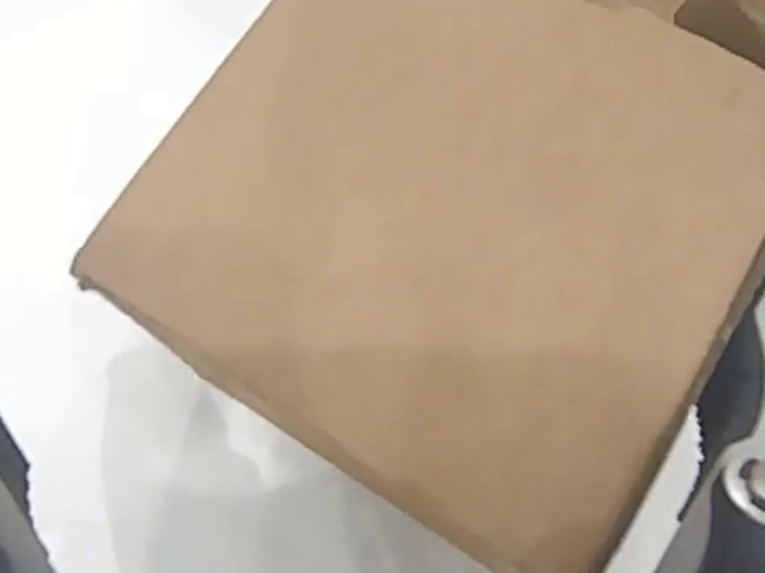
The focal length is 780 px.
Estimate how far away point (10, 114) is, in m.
0.212
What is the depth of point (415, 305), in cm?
9.9
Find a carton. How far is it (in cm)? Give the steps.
Position in the image: (466, 243)
Edges: (271, 1), (740, 316)
Span in the image = sqrt((740 - 271)^2 + (316 - 1)^2) = 565 px
Physical span ≈ 7.9 cm
Depth = focal length * physical span / span in the image = 780 * 7.9 / 565 = 10.9 cm
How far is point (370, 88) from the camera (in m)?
0.109
